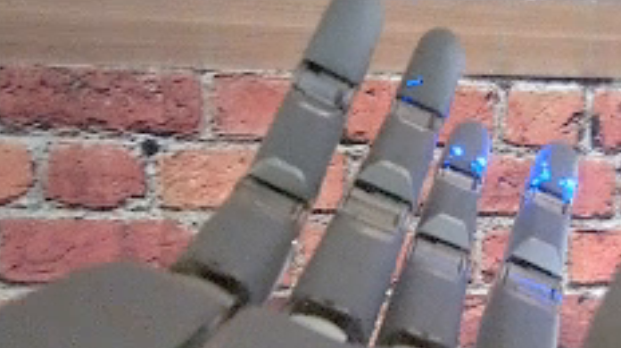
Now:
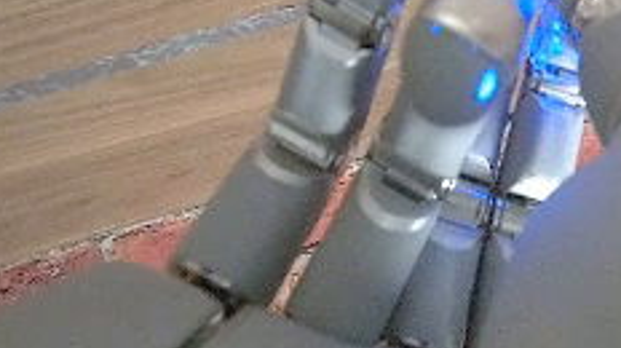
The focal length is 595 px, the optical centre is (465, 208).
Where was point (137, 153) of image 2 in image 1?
[293, 33]
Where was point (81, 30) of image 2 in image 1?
out of view
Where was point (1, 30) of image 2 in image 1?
out of view
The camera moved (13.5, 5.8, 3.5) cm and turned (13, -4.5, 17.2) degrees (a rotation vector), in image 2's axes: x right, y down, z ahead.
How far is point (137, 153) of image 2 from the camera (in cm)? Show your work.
Same point in image 1: (293, 33)
Lens distortion: small, but non-square pixels can throw off triangulation
Depth ~ 44.8 cm
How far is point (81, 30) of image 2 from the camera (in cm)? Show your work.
Same point in image 1: out of view, so can't triangulate
Depth ~ 30.4 cm
